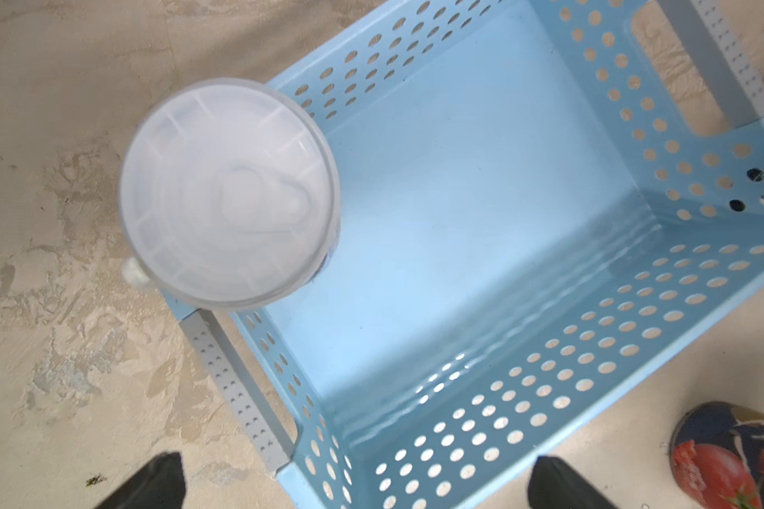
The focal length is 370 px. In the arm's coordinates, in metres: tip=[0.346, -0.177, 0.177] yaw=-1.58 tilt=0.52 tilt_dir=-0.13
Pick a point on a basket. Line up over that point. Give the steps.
Basket: at (555, 234)
Going straight down, the gripper lands at: (346, 356)
Error right in the image ≈ 0.149 m
Error up in the image ≈ 0.077 m
Image right, in the arm's axes = (cos(yaw), sin(yaw)) = (cos(-1.58), sin(-1.58)) = (-0.009, -1.000)
Image up, in the arm's axes = (-sin(yaw), cos(yaw)) = (1.000, -0.009)
Move = error right × image right + error up × image up = 0.149 × (-0.009, -1.000) + 0.077 × (1.000, -0.009) = (0.076, -0.150) m
New position = tip + move = (0.346, -0.177) + (0.076, -0.150) = (0.422, -0.327) m
Length of the move = √(0.076² + (-0.150)²) = 0.168 m
Lined up before the move (within 0.02 m)? 0.168 ≥ 0.02, so no
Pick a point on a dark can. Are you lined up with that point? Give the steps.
Dark can: at (749, 463)
Going straight down, the gripper lands at: (346, 356)
Error right in the image ≈ 0.254 m
Error up in the image ≈ -0.061 m
Image right, in the arm's axes = (cos(yaw), sin(yaw)) = (cos(-1.58), sin(-1.58)) = (-0.009, -1.000)
Image up, in the arm's axes = (-sin(yaw), cos(yaw)) = (1.000, -0.009)
Move = error right × image right + error up × image up = 0.254 × (-0.009, -1.000) + (-0.061) × (1.000, -0.009) = (-0.063, -0.253) m
New position = tip + move = (0.346, -0.177) + (-0.063, -0.253) = (0.283, -0.430) m
Length of the move = √((-0.063)² + (-0.253)²) = 0.261 m
Lined up (within 0.02 m)? 0.261 ≥ 0.02, so no
